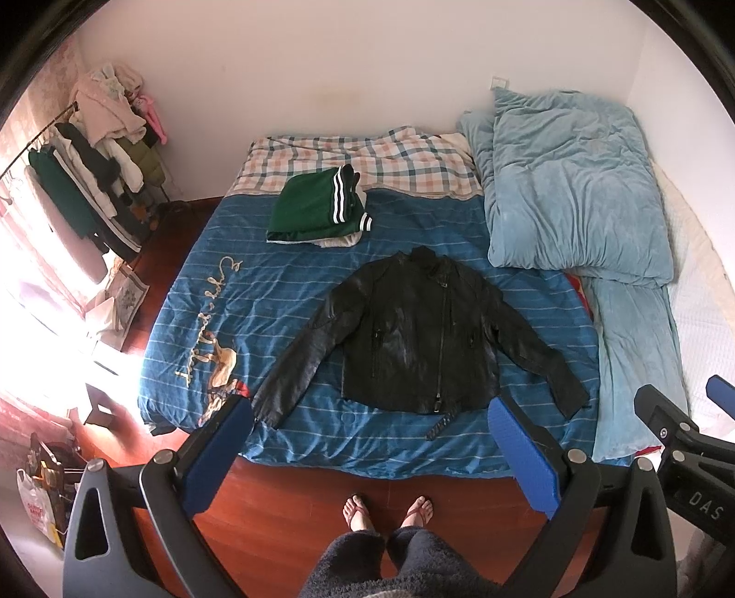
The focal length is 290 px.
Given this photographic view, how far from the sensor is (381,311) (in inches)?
34.09

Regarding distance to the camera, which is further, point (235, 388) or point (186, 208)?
point (186, 208)

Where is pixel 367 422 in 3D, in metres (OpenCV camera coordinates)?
(0.001, 0.316, 0.675)

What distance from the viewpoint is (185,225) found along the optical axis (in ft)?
5.864

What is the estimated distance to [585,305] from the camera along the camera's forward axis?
0.871 meters

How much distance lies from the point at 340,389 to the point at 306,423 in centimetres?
13.1

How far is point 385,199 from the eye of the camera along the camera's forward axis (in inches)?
45.03

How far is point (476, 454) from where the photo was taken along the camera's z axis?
636 mm

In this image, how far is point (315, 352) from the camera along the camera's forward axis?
79.0cm

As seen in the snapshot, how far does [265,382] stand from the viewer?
752 millimetres

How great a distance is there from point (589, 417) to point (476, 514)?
662mm

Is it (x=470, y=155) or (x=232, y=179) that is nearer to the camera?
(x=470, y=155)

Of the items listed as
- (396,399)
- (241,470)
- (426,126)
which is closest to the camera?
(396,399)

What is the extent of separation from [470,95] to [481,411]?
4.929 feet

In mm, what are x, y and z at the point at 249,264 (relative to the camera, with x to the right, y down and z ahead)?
(-440, -132, 990)

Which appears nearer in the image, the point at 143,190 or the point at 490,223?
the point at 490,223

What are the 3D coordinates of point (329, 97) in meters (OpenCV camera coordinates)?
(-0.208, -1.102, 1.252)

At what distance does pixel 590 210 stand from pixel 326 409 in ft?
3.784

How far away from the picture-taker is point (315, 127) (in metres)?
1.427

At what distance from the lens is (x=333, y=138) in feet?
4.705

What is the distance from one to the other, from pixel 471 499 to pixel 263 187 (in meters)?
1.726

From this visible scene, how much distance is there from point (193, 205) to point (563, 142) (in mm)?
2521

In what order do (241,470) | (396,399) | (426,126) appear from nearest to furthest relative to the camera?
(396,399)
(241,470)
(426,126)
